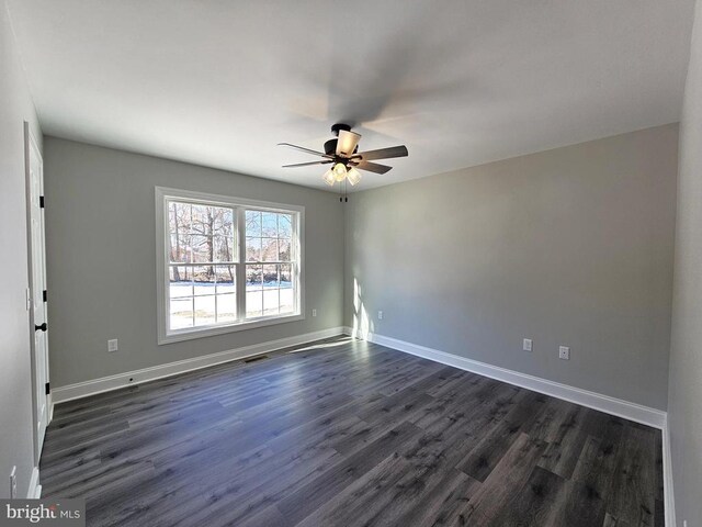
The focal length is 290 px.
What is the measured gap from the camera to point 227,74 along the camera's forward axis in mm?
1796

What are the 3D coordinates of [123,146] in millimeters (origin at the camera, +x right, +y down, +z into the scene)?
(-2314, -1188, 2975)

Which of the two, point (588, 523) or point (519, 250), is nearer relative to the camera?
point (588, 523)

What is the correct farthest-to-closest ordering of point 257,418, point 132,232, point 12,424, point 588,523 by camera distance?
point 132,232 > point 257,418 > point 588,523 > point 12,424

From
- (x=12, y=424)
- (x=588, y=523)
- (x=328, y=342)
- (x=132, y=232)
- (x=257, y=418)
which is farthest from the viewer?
(x=328, y=342)

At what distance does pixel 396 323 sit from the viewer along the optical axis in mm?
4469

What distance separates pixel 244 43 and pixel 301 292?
358 cm

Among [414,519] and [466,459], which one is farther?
[466,459]

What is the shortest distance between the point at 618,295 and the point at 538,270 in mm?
664

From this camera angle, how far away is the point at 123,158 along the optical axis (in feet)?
10.2

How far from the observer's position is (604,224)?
2.70 metres

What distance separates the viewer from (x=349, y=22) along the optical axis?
1.40 m

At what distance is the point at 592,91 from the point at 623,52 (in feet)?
1.36

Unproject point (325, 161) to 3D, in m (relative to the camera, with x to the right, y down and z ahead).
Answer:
(-0.22, -0.86, 2.47)

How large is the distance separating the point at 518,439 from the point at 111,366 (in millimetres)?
3902

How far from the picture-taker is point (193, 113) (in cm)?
227

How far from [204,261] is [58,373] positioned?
5.60 feet

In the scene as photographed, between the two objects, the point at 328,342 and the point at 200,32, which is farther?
the point at 328,342

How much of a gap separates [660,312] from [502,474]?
1.94 metres

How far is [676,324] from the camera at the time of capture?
2000 millimetres

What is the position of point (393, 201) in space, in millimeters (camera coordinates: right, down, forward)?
(644, -945, 4461)

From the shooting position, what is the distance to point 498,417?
260cm

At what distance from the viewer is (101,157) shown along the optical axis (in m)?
2.98
